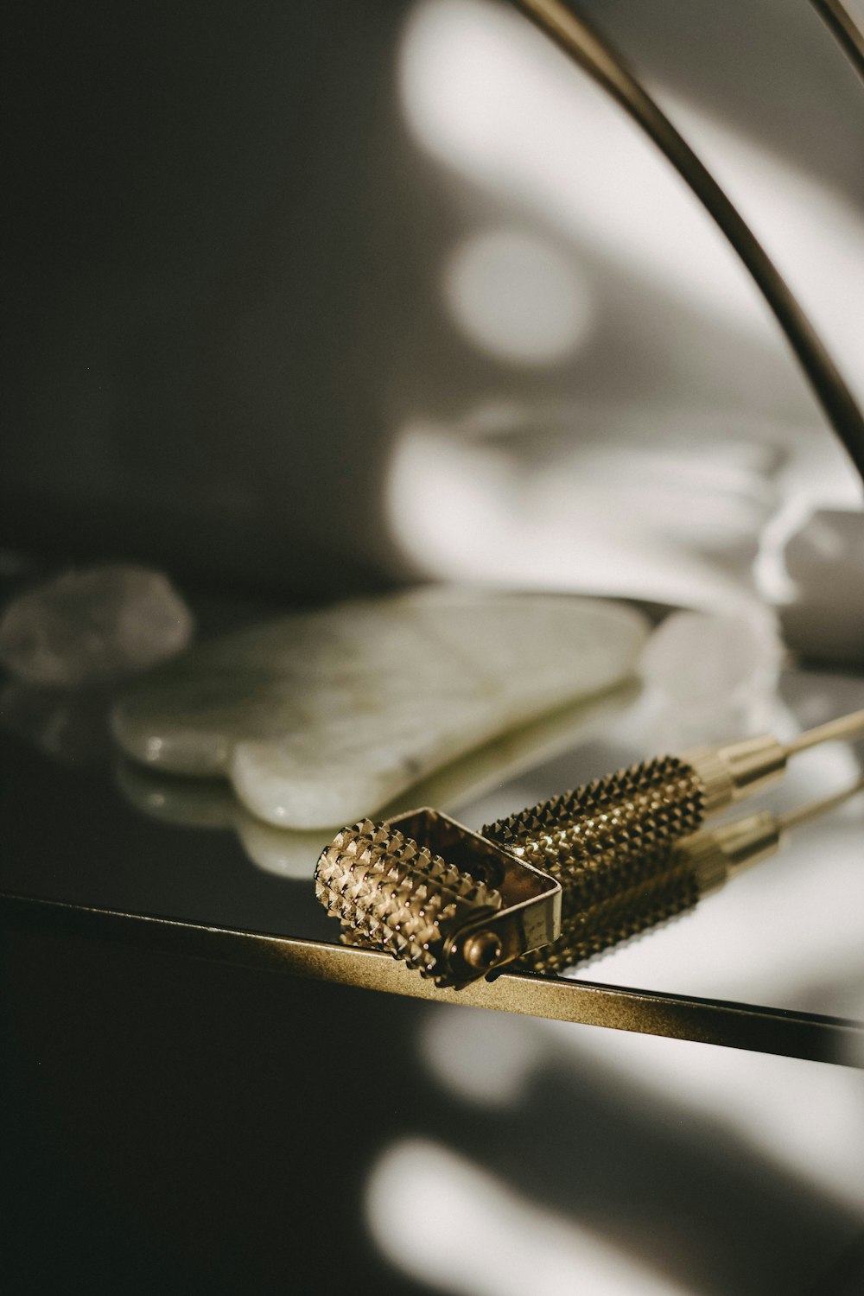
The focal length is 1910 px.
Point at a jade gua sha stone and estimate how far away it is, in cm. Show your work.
Location: (370, 694)
Endpoints: (124, 748), (645, 632)
Apparent size = sqrt((645 - 124)^2 + (748 - 632)^2) = 534 px
Real size: about 7.6 cm
Depth = focal length * real size / apparent size = 1910 * 7.6 / 534 = 27.2 cm
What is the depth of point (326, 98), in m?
0.30
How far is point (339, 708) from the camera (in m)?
0.27
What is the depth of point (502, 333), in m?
0.30
